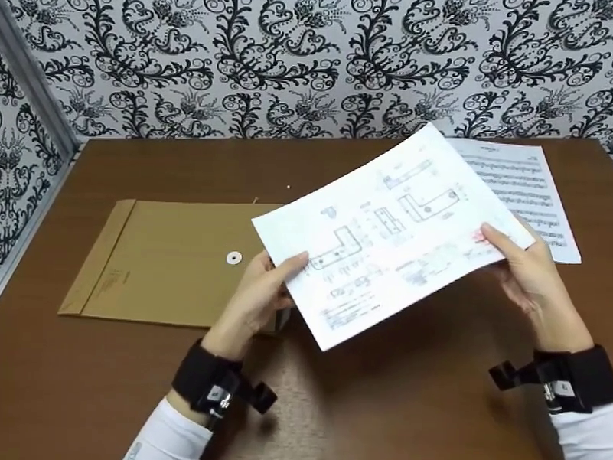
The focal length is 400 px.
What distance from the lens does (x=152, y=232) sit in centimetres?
68.2

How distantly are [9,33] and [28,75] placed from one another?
0.265ft

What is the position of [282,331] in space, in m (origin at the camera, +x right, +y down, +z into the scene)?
(-0.035, 0.146, 0.585)

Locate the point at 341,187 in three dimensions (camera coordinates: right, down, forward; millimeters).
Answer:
(51, -62, 576)

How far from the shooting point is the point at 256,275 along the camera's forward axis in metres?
0.49

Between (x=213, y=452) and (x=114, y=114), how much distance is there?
2.220ft

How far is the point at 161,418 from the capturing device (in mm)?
420

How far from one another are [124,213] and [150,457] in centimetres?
43.9

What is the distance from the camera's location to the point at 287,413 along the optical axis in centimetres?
51.2

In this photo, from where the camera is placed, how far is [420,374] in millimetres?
546

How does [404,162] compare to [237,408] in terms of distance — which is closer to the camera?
[237,408]

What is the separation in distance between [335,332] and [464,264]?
0.17m

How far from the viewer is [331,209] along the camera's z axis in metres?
0.56

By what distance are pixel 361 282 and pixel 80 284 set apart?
44.6cm

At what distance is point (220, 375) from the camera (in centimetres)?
43.5

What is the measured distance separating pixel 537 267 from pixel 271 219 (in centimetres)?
32.6

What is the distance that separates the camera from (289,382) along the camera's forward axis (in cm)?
54.0

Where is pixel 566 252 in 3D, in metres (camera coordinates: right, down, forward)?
(0.420, 0.036, 0.673)

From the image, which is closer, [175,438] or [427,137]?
[175,438]

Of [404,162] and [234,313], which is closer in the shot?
[234,313]

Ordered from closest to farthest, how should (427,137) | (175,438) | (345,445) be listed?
(175,438)
(345,445)
(427,137)

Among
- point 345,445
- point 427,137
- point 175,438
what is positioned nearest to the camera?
point 175,438

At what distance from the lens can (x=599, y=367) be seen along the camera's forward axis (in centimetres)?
43.5
